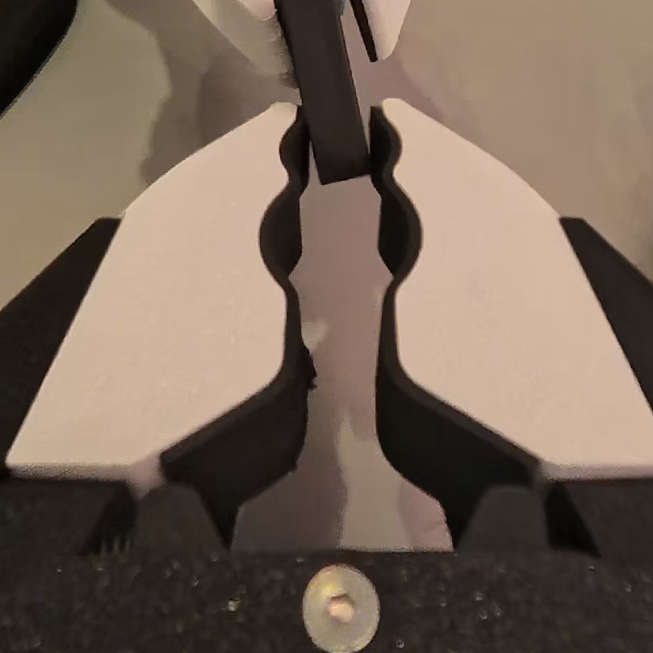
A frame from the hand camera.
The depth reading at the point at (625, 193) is 9 in.
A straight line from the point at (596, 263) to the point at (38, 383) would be 3 in long.
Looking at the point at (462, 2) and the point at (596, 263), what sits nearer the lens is the point at (596, 263).
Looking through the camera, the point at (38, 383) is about 3 in away.
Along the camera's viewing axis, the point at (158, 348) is 3 in out.
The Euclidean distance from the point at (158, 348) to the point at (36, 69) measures 8 in.
